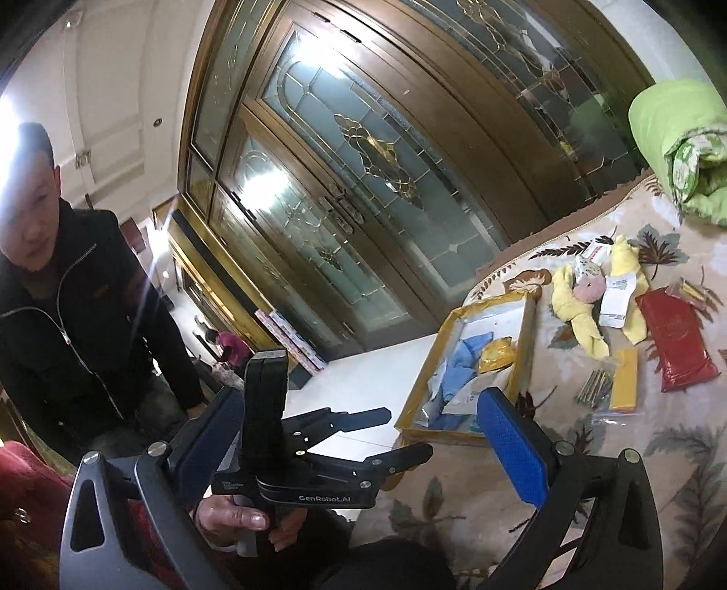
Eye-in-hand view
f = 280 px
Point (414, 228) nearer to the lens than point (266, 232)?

yes

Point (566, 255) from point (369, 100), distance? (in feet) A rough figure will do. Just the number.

3

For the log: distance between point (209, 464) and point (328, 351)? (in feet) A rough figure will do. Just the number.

9

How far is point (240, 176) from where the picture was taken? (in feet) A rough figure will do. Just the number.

6

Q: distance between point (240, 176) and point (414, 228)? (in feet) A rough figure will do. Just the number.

4

